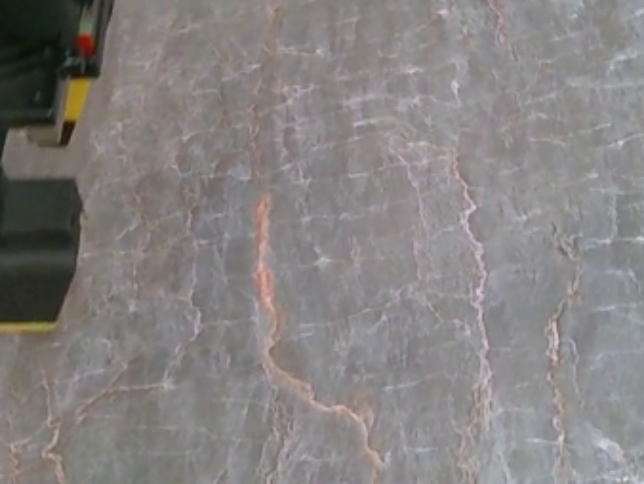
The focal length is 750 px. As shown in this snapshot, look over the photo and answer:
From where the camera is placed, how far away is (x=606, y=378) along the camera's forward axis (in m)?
0.26

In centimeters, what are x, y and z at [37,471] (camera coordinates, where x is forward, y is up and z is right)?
(28.2, -9.0, -11.1)

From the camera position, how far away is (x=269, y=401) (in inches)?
11.02

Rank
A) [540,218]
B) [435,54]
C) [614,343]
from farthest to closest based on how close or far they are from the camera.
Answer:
[435,54], [540,218], [614,343]

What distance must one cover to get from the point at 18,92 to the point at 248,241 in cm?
13.2

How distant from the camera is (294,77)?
0.35m

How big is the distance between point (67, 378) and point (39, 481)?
42 millimetres

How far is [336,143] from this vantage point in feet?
1.08

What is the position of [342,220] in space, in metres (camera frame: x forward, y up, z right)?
(0.311, 0.009, 0.008)

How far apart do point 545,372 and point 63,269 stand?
167mm

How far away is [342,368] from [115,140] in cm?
16.2

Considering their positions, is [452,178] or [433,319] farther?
[452,178]

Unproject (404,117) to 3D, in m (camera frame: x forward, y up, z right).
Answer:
(0.330, 0.054, 0.035)

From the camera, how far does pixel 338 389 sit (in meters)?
0.28

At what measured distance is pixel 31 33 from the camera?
201 millimetres

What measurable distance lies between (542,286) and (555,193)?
40 mm

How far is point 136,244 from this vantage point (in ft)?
1.06

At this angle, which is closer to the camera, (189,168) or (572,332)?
(572,332)

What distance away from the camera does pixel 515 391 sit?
26.7cm

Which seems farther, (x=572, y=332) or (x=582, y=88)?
(x=582, y=88)

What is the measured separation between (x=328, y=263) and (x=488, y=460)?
9.6cm

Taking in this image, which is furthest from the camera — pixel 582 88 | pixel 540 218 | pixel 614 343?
pixel 582 88

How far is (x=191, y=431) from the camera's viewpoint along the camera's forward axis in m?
0.28
